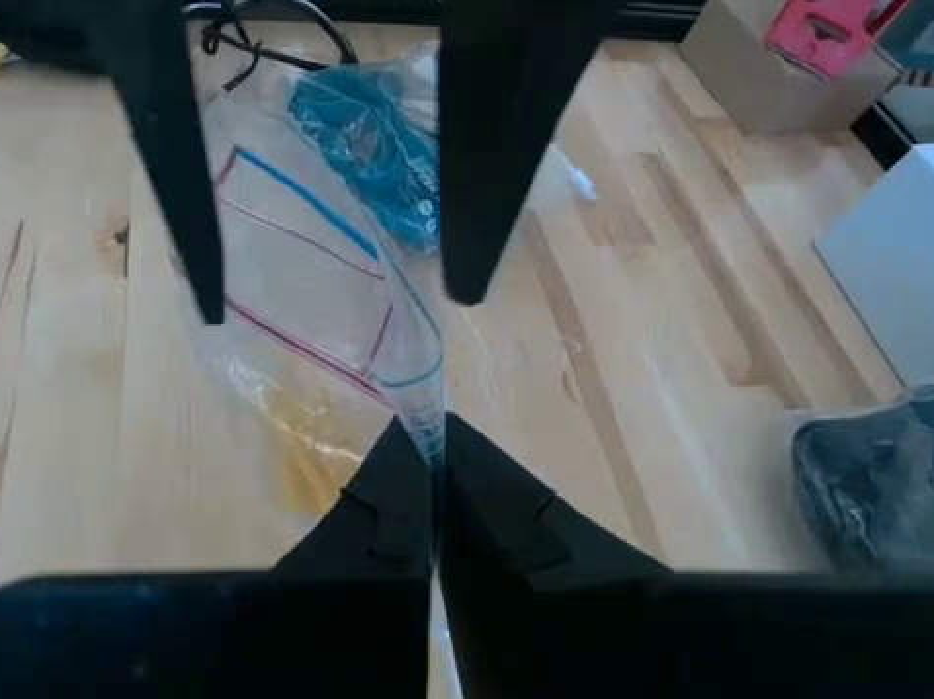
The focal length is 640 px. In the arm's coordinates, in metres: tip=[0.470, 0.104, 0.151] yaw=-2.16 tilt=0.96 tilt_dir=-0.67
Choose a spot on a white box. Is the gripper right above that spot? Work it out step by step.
White box: at (909, 248)
Where the gripper would land: (355, 631)
Offset right in the picture ≈ 0.304 m
Offset up in the picture ≈ 0.197 m
Picture right, in the arm's axes = (cos(yaw), sin(yaw)) = (cos(-2.16), sin(-2.16)) = (-0.556, -0.831)
Picture up, in the arm's axes = (-sin(yaw), cos(yaw)) = (0.831, -0.556)
Move = offset right · picture right + offset up · picture up = 0.304 · (-0.556, -0.831) + 0.197 · (0.831, -0.556) = (-0.005, -0.362) m
Goal = tip + move = (0.470, 0.104) + (-0.005, -0.362) = (0.465, -0.258) m
Distance to move = √((-0.005)² + (-0.362)²) = 0.362 m
Lined up (within 0.02 m)? 0.362 ≥ 0.02, so no
